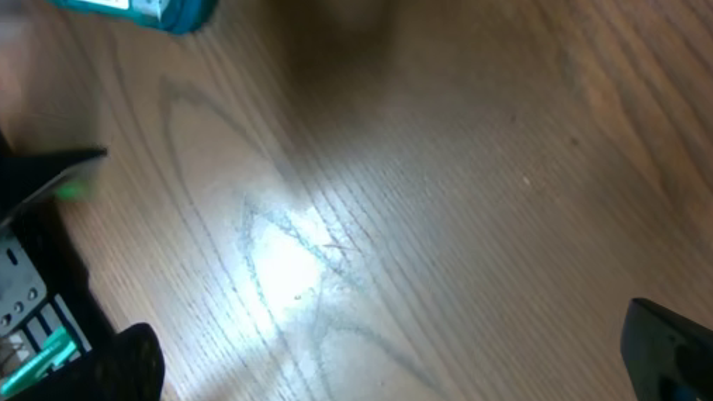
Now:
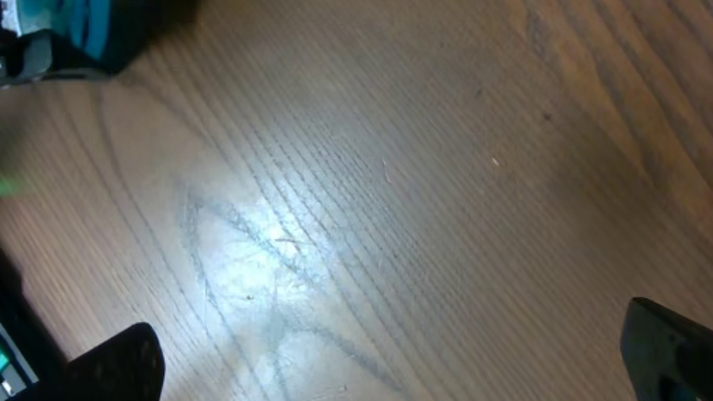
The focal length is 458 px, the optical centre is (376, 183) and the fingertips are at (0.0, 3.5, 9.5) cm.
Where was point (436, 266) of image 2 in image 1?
[470, 273]
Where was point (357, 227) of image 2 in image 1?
[399, 236]
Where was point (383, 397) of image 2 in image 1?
[417, 392]
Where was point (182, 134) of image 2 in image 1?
[241, 147]
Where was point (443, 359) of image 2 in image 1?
[474, 359]
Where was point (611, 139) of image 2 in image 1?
[632, 164]
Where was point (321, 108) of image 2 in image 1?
[369, 128]
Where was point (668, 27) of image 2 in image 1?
[686, 65]
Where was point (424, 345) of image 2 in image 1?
[456, 345]
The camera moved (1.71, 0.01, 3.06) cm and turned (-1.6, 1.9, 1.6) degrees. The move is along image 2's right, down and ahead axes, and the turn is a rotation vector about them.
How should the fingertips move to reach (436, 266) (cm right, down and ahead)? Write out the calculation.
Same point in image 1: (470, 273)
Lens distortion: small
Corrected for the turn = (470, 273) rotated by (1.6, -1.9, -1.6) degrees = (456, 257)
Disparity in x = 456 - 436 = 20 px
Pixels from centre = 456 - 376 = 80 px
Depth = (focal length × move right - pixels from centre × move ahead) / disparity = (458 × 1.71 - 80 × 3.06) / 20 = (783.18 - 244.8) / 20 = 538.38 / 20 = 26.9 cm
Right of the camera = (x - centre x) × depth / focal length = (436 - 376) × 26.9 / 458 = 3.5 cm
Down from the camera = (y - centre y) × depth / focal length = (266 - 183) × 26.9 / 458 = 4.9 cm
From the fingertips = (right, down, depth) - fingertips = (3.5, 4.9, 26.9) - (0.0, 3.5, 9.5) = (3.5, 1.4, 17.4) cm
Between the fingers? no
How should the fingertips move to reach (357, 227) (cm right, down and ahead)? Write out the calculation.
Same point in image 1: (399, 236)
Lens distortion: small
Corrected for the turn = (399, 236) rotated by (1.6, -1.9, -1.6) degrees = (385, 223)
Disparity in x = 385 - 357 = 28 px
Pixels from centre = 385 - 376 = 9 px
Depth = (focal length × move right - pixels from centre × move ahead) / disparity = (458 × 1.71 - 9 × 3.06) / 28 = (783.18 - 27.54) / 28 = 755.64 / 28 = 27.0 cm
Right of the camera = (x - centre x) × depth / focal length = (357 - 376) × 27.0 / 458 = -1.1 cm
Down from the camera = (y - centre y) × depth / focal length = (227 - 183) × 27.0 / 458 = 2.6 cm
From the fingertips = (right, down, depth) - fingertips = (-1.1, 2.6, 27.0) - (0.0, 3.5, 9.5) = (-1.1, -0.9, 17.5) cm
Between the fingers? no
